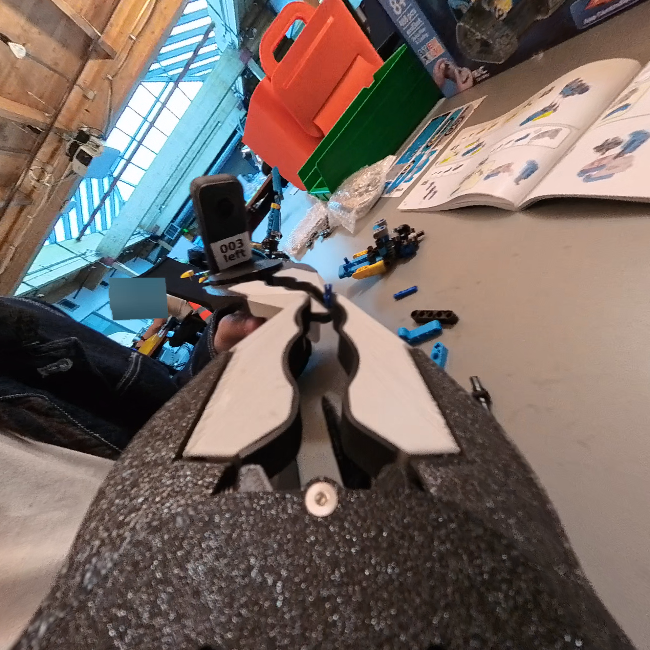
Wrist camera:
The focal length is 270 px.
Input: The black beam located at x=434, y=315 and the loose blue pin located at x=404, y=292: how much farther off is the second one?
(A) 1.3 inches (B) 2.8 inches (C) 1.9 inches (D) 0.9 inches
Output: C
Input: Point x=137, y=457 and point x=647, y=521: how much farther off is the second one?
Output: 1.2 inches
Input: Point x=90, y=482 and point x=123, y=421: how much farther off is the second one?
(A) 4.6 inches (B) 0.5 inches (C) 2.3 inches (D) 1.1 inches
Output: C
